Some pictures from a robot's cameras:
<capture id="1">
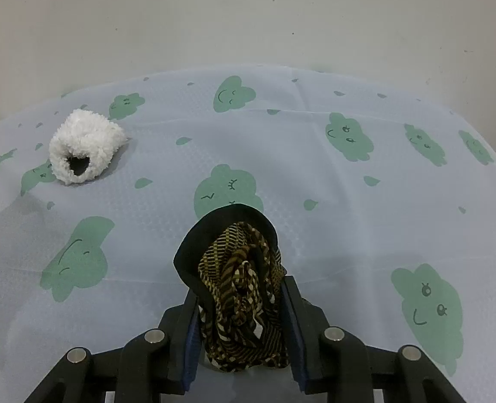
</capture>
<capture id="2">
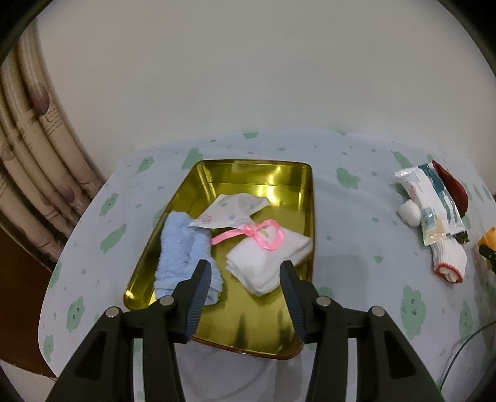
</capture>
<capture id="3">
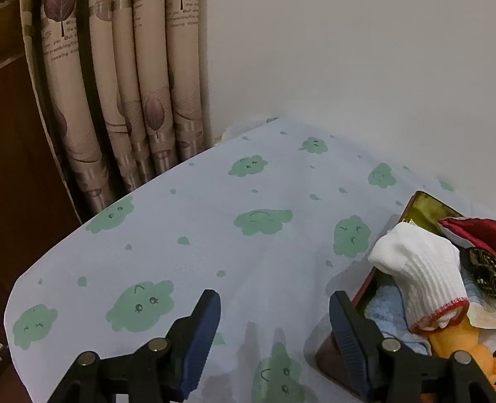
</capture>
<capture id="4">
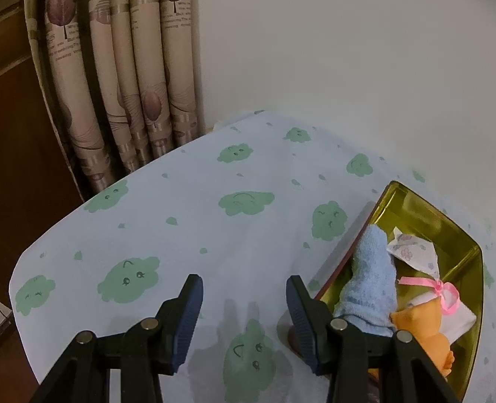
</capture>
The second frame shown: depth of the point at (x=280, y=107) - 367 mm
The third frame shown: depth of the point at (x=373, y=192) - 333 mm
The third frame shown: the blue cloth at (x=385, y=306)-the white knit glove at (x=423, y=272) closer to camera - the white knit glove
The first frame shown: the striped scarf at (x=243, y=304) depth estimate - 92 mm
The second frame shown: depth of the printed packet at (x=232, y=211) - 220 mm
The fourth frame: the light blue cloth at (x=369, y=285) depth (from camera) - 155 mm
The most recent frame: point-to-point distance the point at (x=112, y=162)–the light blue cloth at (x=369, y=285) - 639 mm
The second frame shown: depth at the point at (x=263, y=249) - 197 mm
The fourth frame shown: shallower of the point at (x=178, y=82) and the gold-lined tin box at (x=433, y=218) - the gold-lined tin box at (x=433, y=218)
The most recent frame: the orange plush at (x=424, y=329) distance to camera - 122 mm
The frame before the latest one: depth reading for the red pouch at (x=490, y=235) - 171 mm
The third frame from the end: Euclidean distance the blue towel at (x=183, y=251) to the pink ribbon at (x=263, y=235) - 90 mm
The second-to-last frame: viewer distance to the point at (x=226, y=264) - 230 mm
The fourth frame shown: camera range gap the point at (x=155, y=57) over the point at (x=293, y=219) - 216 mm
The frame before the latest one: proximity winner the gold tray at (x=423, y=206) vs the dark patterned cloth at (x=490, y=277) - the dark patterned cloth
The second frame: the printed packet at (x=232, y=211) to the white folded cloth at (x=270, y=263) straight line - 75 mm
